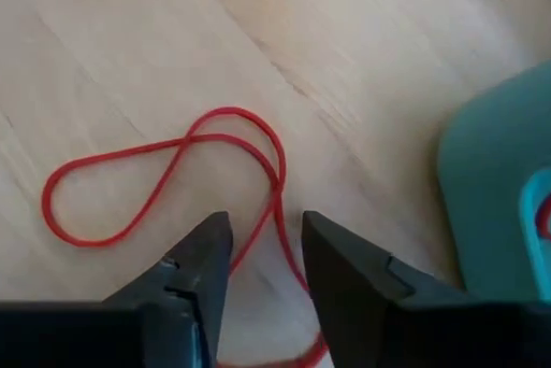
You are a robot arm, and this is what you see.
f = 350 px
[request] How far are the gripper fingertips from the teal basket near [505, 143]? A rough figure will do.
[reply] 7 centimeters
